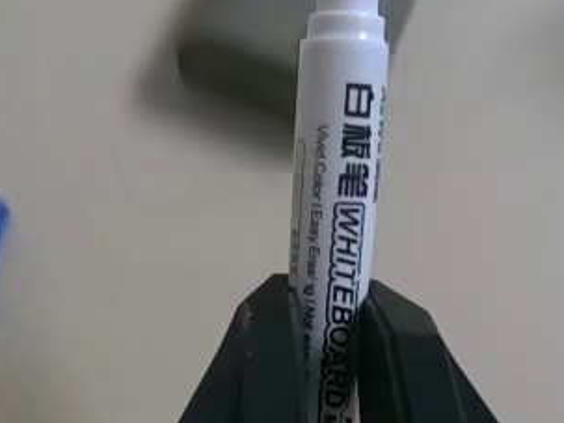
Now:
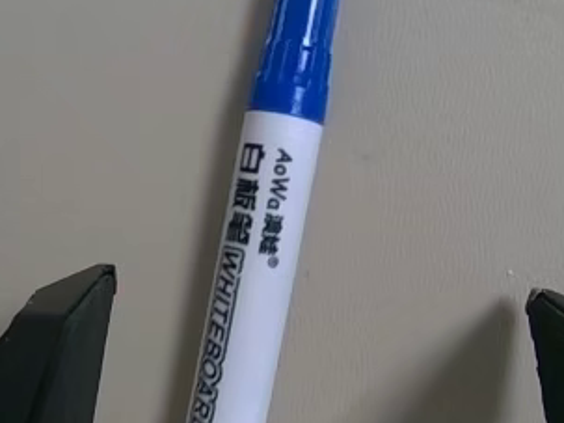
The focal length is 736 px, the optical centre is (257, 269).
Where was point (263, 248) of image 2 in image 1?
out of view
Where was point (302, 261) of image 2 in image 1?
out of view
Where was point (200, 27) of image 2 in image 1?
out of view
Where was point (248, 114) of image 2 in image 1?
out of view
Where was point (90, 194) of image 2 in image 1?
out of view
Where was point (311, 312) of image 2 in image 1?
out of view
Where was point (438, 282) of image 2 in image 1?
out of view
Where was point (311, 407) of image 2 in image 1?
out of view
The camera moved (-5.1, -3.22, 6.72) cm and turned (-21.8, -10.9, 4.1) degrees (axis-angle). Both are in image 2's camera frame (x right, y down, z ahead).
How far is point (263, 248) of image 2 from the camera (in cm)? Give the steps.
Same point in image 1: out of view, so can't triangulate
Depth by eye ≈ 12.7 cm
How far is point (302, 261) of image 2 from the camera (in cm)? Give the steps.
Same point in image 1: out of view, so can't triangulate
Depth by eye ≈ 13.8 cm
